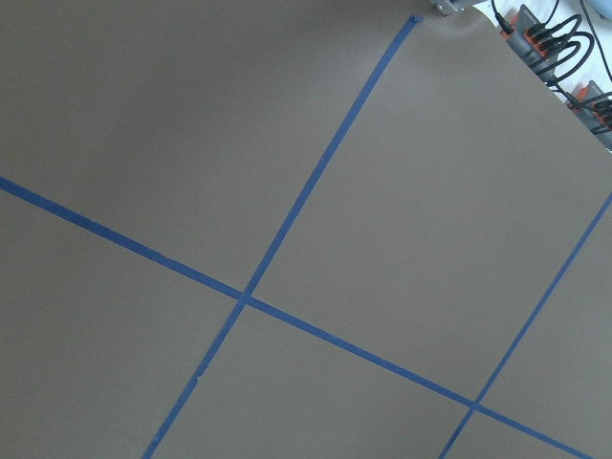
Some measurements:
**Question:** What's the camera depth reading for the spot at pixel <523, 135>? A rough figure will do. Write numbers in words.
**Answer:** Fifty-five centimetres

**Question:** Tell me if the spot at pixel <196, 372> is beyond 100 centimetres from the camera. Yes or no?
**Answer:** No

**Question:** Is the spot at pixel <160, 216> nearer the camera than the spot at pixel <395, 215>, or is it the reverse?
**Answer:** The spot at pixel <160, 216>

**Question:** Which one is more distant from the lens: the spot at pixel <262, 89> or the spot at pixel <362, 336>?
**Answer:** The spot at pixel <362, 336>

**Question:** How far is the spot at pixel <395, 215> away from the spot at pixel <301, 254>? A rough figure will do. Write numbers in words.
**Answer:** Twelve centimetres

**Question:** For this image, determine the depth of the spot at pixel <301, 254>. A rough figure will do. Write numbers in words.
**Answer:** Forty-nine centimetres

